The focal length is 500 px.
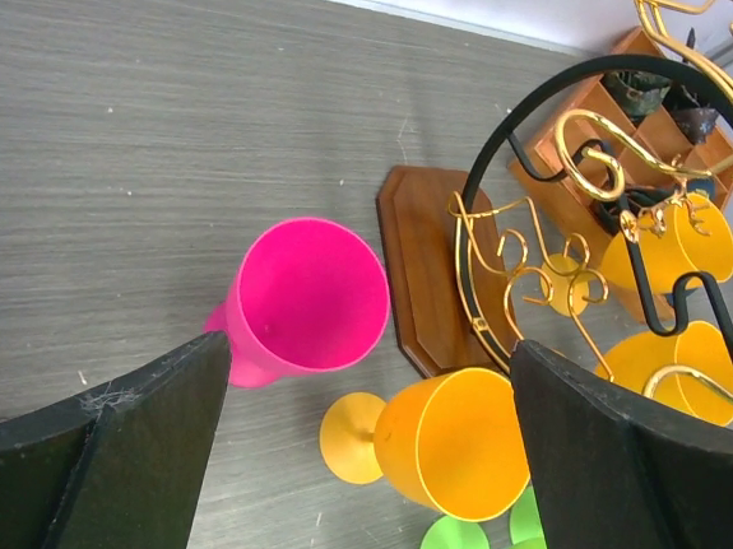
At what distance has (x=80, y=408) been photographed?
87 millimetres

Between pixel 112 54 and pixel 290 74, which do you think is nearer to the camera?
pixel 112 54

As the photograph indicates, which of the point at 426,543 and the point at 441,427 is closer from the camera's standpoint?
the point at 441,427

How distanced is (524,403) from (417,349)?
0.32 meters

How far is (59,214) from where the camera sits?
369 millimetres

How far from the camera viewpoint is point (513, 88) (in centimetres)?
62.4

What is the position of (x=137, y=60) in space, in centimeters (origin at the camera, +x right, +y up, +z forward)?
(-19.4, 18.1, 42.8)

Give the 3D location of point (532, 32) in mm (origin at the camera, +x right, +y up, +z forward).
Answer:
(224, 327, 673)

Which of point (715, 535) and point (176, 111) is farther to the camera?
point (176, 111)

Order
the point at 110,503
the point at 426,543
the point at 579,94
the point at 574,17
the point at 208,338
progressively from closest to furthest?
the point at 110,503, the point at 208,338, the point at 426,543, the point at 579,94, the point at 574,17

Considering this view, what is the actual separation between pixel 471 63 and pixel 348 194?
26.0 centimetres

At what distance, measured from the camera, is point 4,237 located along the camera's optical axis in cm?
35.1

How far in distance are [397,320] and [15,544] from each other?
15.77 inches

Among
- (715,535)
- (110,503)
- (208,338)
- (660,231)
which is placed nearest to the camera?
(715,535)

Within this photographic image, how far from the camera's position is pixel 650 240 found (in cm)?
43.4

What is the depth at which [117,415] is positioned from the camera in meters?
0.09

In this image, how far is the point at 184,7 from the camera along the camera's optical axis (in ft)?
1.51

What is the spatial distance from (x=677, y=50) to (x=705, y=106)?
1.554 ft

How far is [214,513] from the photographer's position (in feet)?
1.17

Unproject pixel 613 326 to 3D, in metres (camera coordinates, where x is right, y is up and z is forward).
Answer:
(0.295, -0.062, 0.586)

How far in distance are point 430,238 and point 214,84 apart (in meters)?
0.24

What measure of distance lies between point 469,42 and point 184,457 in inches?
24.35

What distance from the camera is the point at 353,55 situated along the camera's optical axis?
1.736 feet
